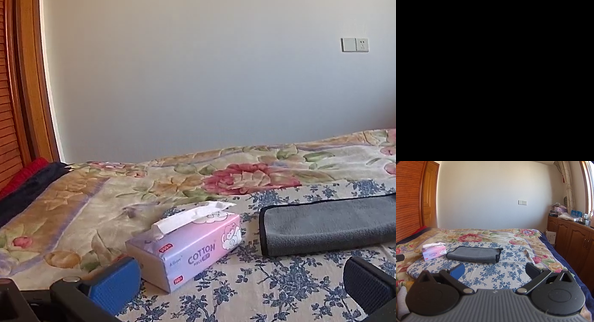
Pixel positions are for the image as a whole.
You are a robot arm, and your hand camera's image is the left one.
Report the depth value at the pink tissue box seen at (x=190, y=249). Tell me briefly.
Looking through the camera, the pink tissue box seen at (x=190, y=249) is about 40.6 cm away.

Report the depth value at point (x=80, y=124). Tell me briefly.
Looking through the camera, point (x=80, y=124) is about 197.5 cm away.

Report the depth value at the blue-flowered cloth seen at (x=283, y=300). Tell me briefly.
Looking through the camera, the blue-flowered cloth seen at (x=283, y=300) is about 33.5 cm away.

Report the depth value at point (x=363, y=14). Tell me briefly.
Looking through the camera, point (x=363, y=14) is about 156.3 cm away.

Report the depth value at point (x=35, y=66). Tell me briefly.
Looking through the camera, point (x=35, y=66) is about 175.4 cm away.

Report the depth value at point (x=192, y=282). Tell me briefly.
Looking through the camera, point (x=192, y=282) is about 40.8 cm away.

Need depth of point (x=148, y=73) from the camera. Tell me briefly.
The z-distance from the camera to point (x=148, y=73) is 183.8 cm.

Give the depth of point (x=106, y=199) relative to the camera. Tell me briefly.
From where the picture was taken, point (x=106, y=199) is about 82.1 cm away.

